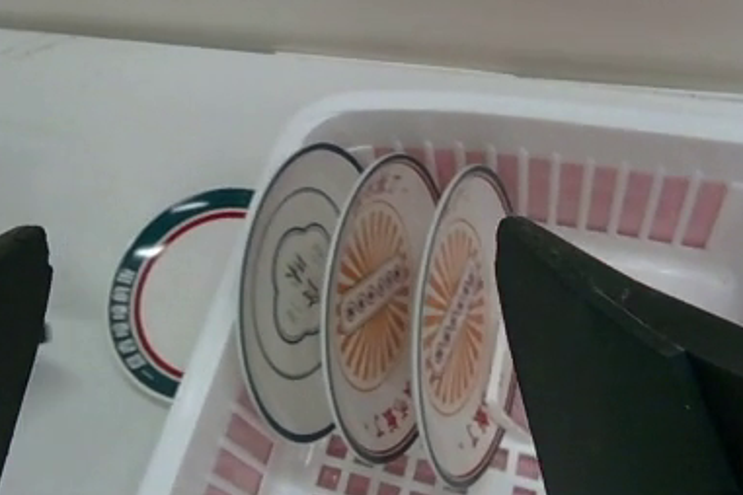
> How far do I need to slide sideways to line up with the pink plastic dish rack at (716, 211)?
right by 0.261 m
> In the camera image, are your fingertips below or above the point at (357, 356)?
above
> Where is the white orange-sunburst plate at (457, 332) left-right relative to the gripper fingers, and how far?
right by 0.098 m
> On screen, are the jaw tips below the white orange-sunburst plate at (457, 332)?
no
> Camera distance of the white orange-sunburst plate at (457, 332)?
0.445 m
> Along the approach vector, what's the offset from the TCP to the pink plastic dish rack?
0.183 m
